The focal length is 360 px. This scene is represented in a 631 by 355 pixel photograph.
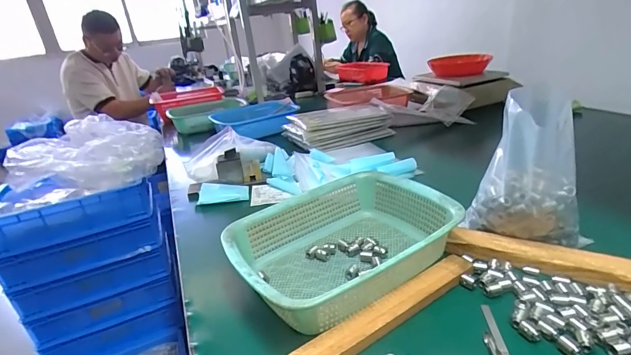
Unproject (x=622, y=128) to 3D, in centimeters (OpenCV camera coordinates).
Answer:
(84.2, -13.3, 99.2)

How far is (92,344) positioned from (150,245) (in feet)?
1.121

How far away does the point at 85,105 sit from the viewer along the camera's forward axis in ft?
5.772

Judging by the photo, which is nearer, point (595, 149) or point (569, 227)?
point (569, 227)

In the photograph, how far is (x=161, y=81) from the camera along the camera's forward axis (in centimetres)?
197.4

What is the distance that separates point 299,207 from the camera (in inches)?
22.75

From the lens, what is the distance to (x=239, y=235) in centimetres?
53.1

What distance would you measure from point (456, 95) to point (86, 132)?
118.0 cm

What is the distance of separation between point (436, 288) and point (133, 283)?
0.952 meters

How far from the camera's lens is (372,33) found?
6.588 ft

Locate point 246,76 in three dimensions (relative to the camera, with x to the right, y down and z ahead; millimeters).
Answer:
(-479, -700, 2516)

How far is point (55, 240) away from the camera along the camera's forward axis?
3.121 ft

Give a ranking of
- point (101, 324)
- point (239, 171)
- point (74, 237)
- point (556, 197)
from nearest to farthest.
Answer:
point (556, 197) → point (239, 171) → point (74, 237) → point (101, 324)

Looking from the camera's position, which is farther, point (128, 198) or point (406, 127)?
point (406, 127)

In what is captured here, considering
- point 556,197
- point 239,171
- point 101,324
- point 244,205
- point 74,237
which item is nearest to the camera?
point 556,197

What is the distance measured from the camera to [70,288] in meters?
1.003

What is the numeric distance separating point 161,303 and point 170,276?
9.3cm

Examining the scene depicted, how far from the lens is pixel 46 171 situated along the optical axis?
89.8cm

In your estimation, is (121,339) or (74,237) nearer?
(74,237)

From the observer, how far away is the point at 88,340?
105.9cm

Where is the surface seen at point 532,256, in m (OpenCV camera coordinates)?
(0.287, 0.104, 0.477)

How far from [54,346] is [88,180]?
19.17 inches

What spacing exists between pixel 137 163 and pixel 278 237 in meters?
0.665
